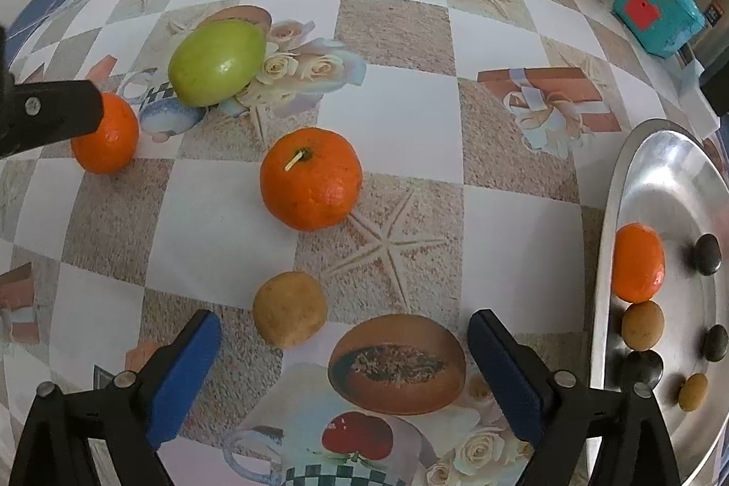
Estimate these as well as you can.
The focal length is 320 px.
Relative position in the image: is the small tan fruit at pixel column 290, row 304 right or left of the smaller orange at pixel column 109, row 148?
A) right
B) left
A)
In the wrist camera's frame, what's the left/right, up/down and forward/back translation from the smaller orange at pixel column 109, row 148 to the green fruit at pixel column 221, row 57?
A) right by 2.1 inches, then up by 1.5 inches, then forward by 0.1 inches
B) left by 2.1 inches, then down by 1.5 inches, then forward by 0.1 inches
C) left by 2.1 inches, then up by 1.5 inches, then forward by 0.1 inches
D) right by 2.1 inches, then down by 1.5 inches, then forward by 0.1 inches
A)
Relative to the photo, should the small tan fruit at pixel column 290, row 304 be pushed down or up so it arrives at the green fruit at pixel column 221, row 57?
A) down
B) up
B)
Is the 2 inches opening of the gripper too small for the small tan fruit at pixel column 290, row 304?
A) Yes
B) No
B)
